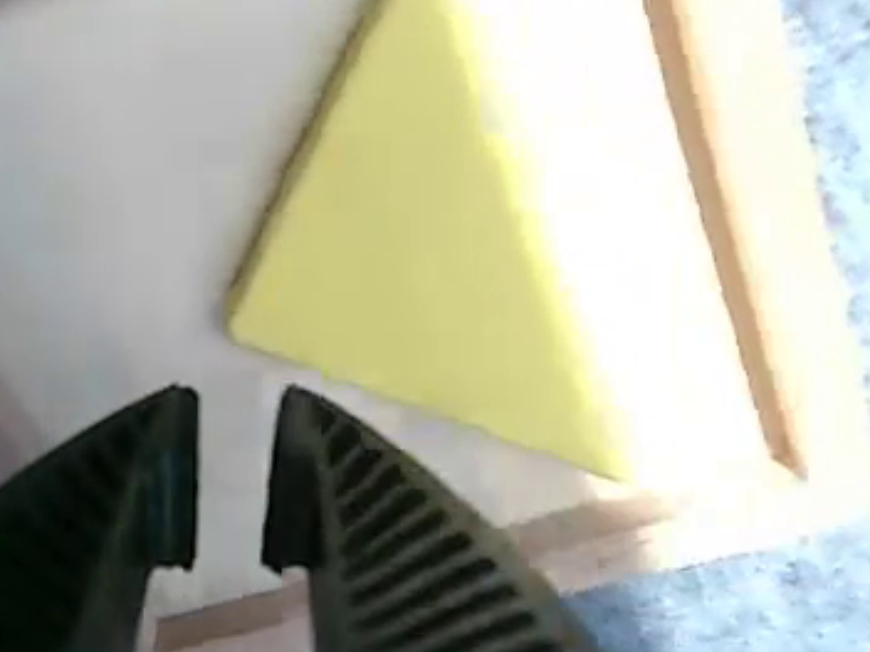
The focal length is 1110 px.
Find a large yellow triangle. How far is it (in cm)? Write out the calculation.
Position in the image: (441, 238)
Edges: (256, 236), (673, 121)
Size in the image = √((673 − 256)² + (236 − 121)²) = 433 px
Physical size ≈ 5.4 cm
Distance from the camera = focal length × physical size / size in the image = 1110 × 5.4 / 433 = 13.8 cm
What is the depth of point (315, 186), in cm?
13.9
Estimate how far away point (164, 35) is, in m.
0.136
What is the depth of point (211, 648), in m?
0.173
